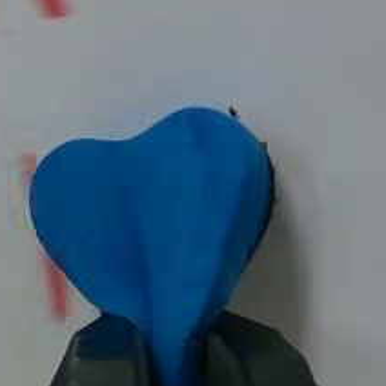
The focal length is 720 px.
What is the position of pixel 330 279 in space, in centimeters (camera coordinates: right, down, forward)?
(2.0, 1.3, 11.1)

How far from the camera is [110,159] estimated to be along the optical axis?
0.101 m

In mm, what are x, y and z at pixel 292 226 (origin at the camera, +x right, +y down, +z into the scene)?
(15, 5, 112)

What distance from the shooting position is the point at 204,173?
9.6cm

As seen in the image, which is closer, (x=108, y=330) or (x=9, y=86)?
(x=108, y=330)

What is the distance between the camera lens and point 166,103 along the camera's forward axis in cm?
11.5

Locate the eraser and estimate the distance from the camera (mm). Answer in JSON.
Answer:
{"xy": [153, 216], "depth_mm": 97}

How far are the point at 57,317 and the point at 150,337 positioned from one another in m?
0.046

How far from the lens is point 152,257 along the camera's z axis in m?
0.095

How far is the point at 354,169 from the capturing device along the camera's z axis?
0.107 m

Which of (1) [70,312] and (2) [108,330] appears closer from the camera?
(2) [108,330]

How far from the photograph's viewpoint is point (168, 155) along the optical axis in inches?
3.86

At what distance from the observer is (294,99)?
10.8 cm

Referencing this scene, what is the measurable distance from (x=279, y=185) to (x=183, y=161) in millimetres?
20

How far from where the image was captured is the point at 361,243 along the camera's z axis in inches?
4.29

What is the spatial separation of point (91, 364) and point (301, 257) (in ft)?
0.148
